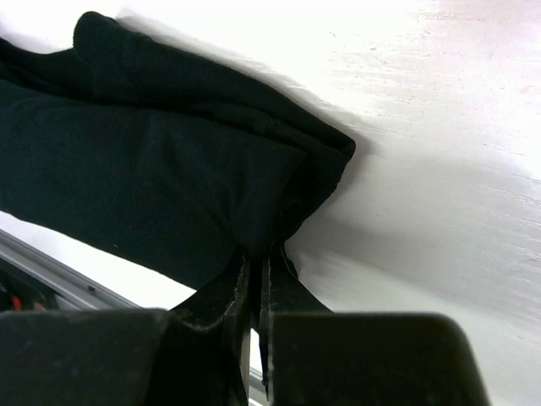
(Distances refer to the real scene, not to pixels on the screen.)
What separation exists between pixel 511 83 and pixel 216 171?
0.342 feet

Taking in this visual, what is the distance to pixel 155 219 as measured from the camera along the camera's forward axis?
0.157 meters

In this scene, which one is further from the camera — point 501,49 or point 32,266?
point 32,266

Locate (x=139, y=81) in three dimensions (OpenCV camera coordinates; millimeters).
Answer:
(-61, -57, 153)

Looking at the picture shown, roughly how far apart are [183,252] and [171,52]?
8.9 centimetres

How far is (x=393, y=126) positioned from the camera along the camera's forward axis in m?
0.119

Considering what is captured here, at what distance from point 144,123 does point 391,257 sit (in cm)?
12.6

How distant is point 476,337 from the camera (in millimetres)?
139

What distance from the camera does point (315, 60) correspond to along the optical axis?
0.399 ft

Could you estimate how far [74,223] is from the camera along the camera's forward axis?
0.178 metres

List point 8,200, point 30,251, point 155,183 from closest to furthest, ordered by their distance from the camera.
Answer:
point 155,183, point 8,200, point 30,251

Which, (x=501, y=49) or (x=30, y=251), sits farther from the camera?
(x=30, y=251)

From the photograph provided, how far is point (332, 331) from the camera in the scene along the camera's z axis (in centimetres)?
3.3

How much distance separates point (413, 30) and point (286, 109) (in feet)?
0.166

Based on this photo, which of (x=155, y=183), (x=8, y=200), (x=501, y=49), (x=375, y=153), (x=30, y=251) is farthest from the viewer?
(x=30, y=251)

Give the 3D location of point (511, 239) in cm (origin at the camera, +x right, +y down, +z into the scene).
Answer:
(8.4, 1.2, 11.6)

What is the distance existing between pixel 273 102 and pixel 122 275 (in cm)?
19.2

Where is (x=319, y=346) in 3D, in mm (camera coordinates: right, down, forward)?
(5, 13, 32)

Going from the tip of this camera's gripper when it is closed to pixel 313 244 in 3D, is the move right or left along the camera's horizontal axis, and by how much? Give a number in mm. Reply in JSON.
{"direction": "right", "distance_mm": 25}

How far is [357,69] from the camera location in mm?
117

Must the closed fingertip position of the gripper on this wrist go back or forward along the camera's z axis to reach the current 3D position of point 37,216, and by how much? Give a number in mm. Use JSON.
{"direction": "forward", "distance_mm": 41}

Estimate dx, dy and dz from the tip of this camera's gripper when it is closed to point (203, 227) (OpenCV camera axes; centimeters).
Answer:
(-2.6, -0.9, 0.1)

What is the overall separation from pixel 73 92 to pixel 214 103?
9.5 centimetres

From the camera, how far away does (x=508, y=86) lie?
0.324ft

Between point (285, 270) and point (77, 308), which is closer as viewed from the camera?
point (285, 270)

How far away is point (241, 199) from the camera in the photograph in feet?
0.441

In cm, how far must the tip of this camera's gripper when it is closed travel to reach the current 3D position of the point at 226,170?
3.8
